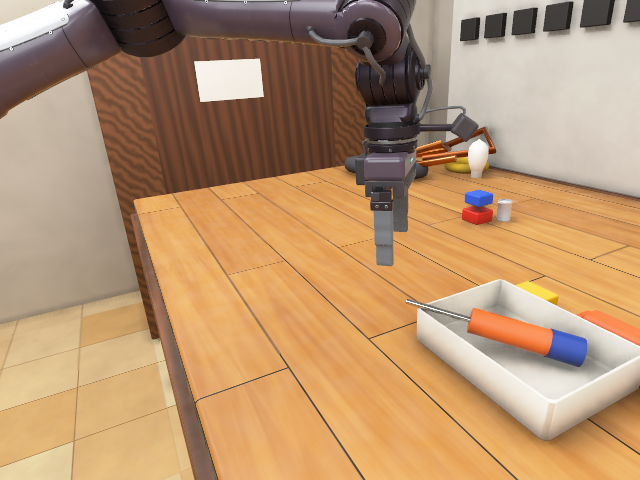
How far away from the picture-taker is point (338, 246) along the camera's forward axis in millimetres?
974

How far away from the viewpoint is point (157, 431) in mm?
1449

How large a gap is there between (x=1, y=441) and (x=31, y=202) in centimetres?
111.0

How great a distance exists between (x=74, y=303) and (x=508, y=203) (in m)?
2.230

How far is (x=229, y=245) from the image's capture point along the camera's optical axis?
101.5 cm

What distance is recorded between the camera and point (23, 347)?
6.426 feet

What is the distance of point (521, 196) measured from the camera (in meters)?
1.250

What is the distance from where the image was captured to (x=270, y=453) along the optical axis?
0.455 m

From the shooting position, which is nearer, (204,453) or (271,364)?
(204,453)

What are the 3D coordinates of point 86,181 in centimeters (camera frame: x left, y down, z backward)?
(117.9, -29.5, -213.2)

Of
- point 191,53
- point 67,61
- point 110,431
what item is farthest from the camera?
point 191,53

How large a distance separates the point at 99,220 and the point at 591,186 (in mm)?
2191

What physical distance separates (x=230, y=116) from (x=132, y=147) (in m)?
0.413

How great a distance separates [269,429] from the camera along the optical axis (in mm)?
485

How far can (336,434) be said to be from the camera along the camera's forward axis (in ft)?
1.554

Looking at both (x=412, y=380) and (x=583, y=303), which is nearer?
(x=412, y=380)

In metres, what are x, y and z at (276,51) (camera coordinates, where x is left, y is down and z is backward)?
(0.184, -0.799, -1.790)

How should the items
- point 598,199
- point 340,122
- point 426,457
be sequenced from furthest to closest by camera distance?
point 340,122
point 598,199
point 426,457

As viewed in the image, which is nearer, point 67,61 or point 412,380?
point 67,61

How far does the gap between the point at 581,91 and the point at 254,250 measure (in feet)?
3.490

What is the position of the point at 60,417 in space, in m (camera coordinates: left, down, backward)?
(0.943, 0.645, -1.534)

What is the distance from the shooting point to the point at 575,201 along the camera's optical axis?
1.181 metres

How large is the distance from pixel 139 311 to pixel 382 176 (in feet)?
6.703
